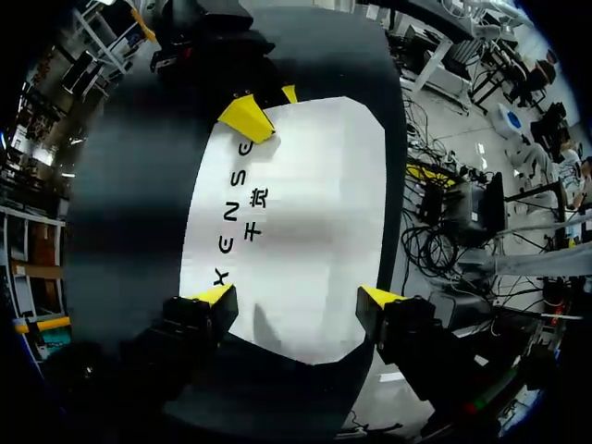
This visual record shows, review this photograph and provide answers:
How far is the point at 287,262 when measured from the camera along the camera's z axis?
119 mm

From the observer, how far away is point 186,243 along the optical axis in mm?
164

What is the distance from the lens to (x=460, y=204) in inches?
27.92

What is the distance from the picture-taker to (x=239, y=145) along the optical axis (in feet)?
0.518

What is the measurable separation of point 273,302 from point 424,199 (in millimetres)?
1013

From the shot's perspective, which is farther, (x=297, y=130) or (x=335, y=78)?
(x=335, y=78)

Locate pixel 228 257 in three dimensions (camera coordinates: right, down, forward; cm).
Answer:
(-5.2, 3.0, 13.8)

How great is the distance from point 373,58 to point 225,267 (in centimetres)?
38.6

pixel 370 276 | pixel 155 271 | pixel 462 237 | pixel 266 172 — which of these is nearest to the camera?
pixel 370 276

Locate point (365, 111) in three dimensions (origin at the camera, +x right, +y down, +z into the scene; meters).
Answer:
(0.050, -0.078, 0.123)

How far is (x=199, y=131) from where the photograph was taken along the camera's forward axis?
0.725 feet

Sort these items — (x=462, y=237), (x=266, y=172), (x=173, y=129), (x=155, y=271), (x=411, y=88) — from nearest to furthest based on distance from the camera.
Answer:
(x=266, y=172)
(x=155, y=271)
(x=173, y=129)
(x=462, y=237)
(x=411, y=88)

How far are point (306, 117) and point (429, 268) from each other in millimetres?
982

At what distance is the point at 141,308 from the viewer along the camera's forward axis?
18.9 centimetres

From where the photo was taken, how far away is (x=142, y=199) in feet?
0.689

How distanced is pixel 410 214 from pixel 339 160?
91.3 centimetres

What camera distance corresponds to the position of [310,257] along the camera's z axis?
11.5cm

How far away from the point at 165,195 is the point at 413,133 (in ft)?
4.252

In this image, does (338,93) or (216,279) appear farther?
(338,93)

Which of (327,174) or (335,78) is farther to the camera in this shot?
(335,78)

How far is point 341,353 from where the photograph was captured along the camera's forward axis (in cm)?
10.1

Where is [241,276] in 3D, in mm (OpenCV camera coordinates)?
(-39, 41, 130)

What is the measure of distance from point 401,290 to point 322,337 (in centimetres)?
90.1
